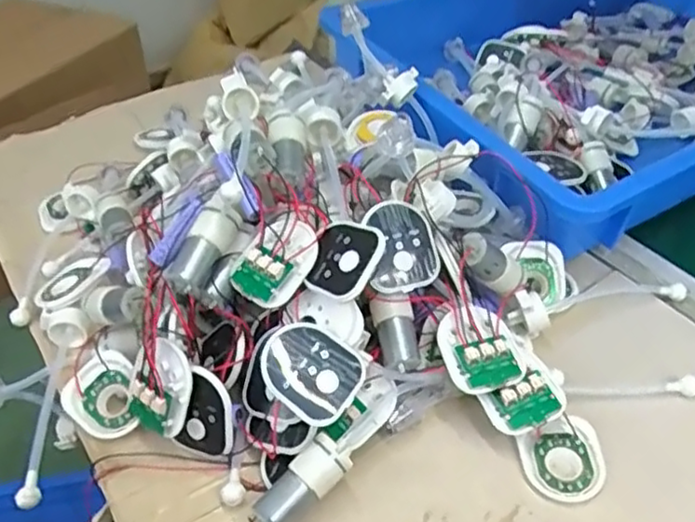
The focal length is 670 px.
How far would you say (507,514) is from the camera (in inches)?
15.36

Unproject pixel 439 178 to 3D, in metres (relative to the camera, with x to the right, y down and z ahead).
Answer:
(0.068, -0.061, 0.497)

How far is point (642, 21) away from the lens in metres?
0.923

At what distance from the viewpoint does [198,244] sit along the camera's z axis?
425 millimetres

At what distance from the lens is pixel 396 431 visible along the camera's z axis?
42.5 centimetres

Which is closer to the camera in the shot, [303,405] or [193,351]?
[303,405]

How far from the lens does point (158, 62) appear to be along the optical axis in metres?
2.750

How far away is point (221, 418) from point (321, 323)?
3.31 inches

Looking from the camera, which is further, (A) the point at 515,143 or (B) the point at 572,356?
(A) the point at 515,143

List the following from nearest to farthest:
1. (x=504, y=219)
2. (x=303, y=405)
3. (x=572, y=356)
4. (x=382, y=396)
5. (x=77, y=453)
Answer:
(x=303, y=405) → (x=382, y=396) → (x=572, y=356) → (x=504, y=219) → (x=77, y=453)

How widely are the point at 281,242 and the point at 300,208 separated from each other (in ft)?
0.109

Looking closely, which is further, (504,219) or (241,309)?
(504,219)

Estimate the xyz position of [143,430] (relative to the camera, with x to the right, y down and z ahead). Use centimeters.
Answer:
(-13.1, 10.8, 42.9)

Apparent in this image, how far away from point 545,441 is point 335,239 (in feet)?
0.599

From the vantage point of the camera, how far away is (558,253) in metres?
0.516

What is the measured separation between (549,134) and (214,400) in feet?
1.292

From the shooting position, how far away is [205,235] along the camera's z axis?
43.2 cm

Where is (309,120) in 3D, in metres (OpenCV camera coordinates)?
(-0.028, -0.102, 0.488)

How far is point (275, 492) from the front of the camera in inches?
14.93

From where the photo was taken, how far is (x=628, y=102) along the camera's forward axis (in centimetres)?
71.2

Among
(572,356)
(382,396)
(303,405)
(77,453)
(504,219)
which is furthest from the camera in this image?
(77,453)

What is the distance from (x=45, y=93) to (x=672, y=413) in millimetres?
1828

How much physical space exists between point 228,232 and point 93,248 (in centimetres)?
20.2
